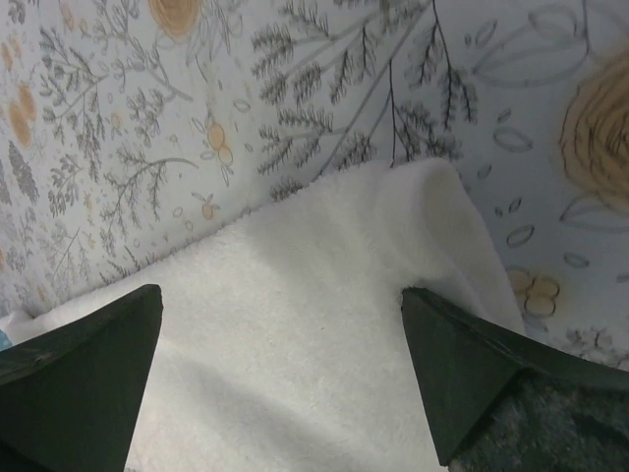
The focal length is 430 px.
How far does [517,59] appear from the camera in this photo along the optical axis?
113mm

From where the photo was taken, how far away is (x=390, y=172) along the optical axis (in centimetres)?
13.9

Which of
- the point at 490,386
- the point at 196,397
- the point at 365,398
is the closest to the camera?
the point at 490,386

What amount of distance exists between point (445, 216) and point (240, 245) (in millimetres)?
97

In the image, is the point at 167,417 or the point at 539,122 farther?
the point at 167,417

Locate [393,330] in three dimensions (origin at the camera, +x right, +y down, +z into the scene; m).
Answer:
(0.029, 0.035, 0.160)

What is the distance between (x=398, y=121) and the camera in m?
0.138

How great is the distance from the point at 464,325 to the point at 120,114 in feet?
0.738

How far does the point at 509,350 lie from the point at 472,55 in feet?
0.256

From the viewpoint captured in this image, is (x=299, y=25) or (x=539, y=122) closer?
(x=539, y=122)

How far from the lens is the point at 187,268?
22.9 cm

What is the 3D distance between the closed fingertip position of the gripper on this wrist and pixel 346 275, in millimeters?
27

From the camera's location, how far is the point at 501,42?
4.46 inches

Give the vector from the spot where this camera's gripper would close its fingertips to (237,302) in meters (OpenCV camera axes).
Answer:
(-0.027, 0.014, 0.062)

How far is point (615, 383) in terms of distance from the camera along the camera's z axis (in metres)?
0.064

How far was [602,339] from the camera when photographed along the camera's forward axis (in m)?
0.123

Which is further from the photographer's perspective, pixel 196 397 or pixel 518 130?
pixel 196 397

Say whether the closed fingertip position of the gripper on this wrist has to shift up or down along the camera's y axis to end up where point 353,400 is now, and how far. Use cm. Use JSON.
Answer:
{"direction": "down", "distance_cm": 5.3}

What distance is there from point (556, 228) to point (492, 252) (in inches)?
0.73

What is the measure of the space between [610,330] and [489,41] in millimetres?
84

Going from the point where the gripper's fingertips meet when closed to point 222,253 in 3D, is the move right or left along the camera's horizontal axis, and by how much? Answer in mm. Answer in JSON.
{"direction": "left", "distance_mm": 33}

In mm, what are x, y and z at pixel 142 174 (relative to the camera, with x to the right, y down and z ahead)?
(-103, -37, 250)

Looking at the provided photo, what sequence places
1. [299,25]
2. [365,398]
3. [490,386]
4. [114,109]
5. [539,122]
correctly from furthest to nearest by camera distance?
[114,109] → [365,398] → [299,25] → [539,122] → [490,386]

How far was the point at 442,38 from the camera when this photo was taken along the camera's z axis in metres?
0.122

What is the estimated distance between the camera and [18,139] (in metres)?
0.371

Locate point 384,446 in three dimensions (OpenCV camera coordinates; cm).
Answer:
(3.0, 9.1, 18.4)
